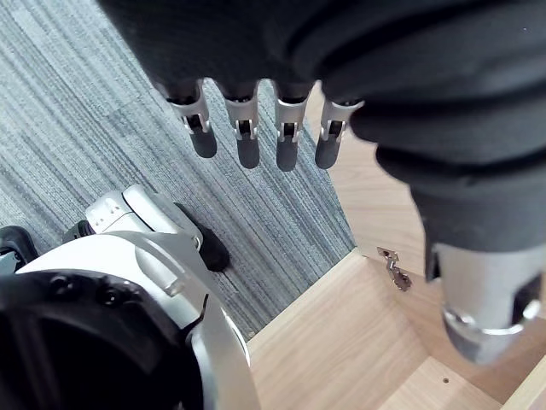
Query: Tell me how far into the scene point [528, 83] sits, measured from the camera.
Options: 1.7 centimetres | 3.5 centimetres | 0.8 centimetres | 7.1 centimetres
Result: 3.5 centimetres
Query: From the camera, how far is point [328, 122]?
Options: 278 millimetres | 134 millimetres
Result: 134 millimetres
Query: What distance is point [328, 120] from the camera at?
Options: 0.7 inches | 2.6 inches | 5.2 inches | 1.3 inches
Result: 5.2 inches
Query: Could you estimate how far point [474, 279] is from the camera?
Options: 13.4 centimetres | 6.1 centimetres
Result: 6.1 centimetres
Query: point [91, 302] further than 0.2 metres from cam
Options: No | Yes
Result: No
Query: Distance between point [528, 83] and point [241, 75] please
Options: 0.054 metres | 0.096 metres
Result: 0.054 metres
